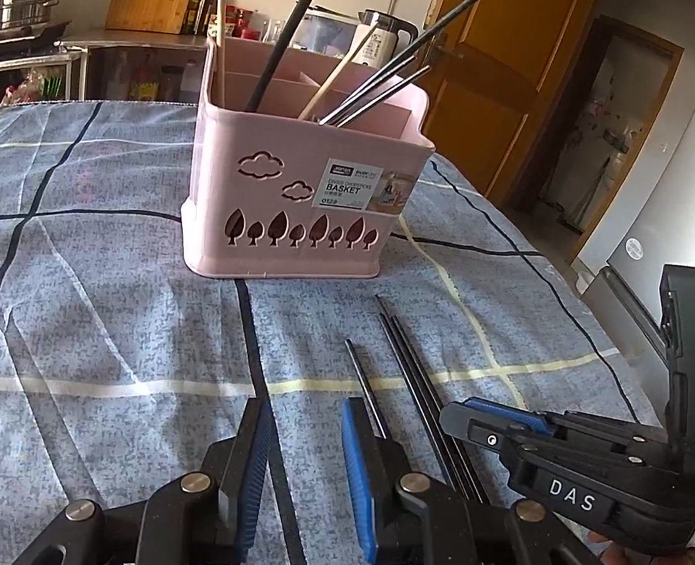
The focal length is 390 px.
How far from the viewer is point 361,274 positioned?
291 mm

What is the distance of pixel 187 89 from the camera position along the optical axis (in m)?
1.263

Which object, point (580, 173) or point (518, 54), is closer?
point (518, 54)

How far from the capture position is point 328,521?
145 mm

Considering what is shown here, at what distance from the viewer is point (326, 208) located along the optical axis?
24.2 cm

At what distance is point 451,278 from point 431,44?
129.3 centimetres

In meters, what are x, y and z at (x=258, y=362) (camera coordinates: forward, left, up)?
(0.197, 0.047, -0.042)

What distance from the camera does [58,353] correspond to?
0.498ft

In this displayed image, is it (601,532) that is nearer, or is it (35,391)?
(601,532)

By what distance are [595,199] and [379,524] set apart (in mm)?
4282

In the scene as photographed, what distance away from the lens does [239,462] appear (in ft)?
0.274

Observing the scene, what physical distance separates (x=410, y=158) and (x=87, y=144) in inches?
12.93

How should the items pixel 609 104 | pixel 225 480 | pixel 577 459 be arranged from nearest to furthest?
pixel 225 480, pixel 577 459, pixel 609 104

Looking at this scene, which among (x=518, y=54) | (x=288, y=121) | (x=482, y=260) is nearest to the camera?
(x=288, y=121)

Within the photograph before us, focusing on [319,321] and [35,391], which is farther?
[319,321]

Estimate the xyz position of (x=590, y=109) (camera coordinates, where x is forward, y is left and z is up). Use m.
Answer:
(2.739, -2.242, 1.595)

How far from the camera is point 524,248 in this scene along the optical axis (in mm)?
447

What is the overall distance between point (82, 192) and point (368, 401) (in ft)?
0.890

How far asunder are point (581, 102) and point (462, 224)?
3.296 m

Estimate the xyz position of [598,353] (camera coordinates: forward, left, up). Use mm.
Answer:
(329, -261, -66)

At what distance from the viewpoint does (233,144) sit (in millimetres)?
189

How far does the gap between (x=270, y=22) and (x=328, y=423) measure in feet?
5.164

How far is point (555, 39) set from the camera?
1311mm
